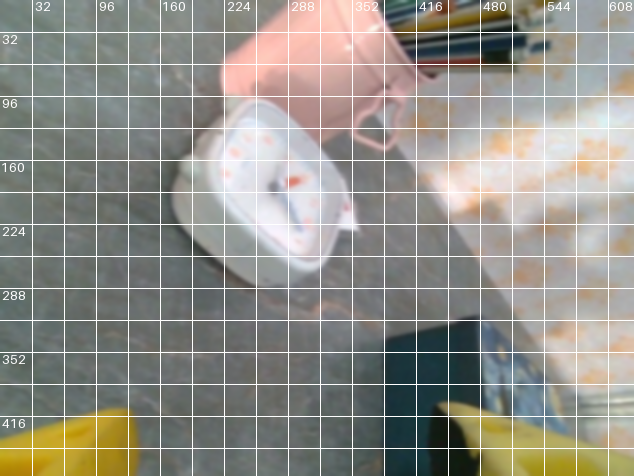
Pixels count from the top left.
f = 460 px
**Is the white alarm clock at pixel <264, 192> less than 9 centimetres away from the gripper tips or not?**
no

